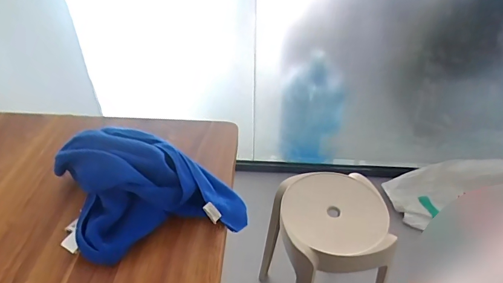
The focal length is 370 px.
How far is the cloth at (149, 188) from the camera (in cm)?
50.8
